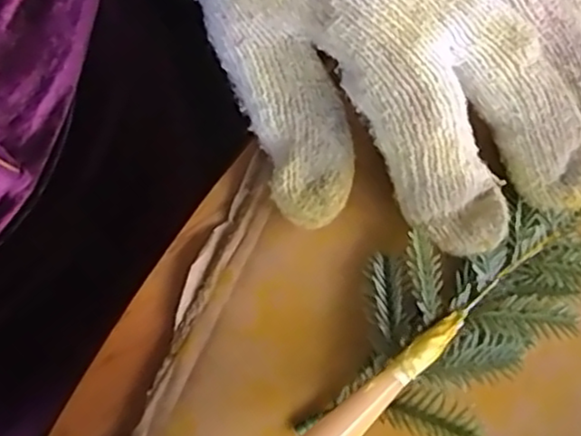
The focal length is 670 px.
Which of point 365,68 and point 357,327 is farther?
point 357,327

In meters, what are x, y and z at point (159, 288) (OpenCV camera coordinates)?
(-0.041, 0.022, 0.213)

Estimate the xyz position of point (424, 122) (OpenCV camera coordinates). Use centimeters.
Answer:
(3.5, -2.5, 17.6)

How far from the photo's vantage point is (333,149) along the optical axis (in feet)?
0.643

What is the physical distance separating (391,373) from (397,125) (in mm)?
65

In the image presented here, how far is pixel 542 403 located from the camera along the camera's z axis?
0.197 metres

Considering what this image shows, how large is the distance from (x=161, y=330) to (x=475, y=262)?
97 millimetres

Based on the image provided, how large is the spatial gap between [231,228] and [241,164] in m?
0.023

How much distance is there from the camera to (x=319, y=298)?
0.205 metres

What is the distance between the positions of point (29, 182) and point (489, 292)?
0.553ft

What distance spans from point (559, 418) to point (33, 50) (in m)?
0.202

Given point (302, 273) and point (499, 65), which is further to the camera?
point (302, 273)

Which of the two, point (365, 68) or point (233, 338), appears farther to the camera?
point (233, 338)

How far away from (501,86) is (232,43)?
0.254 ft

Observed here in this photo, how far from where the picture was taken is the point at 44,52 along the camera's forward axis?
23.2cm

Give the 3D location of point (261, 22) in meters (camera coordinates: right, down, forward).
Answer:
(-0.008, -0.055, 0.189)

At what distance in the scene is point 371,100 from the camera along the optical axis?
180 mm

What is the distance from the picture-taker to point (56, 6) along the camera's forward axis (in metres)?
0.229

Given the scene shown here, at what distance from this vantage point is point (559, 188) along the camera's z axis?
0.201 metres

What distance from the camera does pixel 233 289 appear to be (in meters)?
0.207

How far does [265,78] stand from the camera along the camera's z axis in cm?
19.5
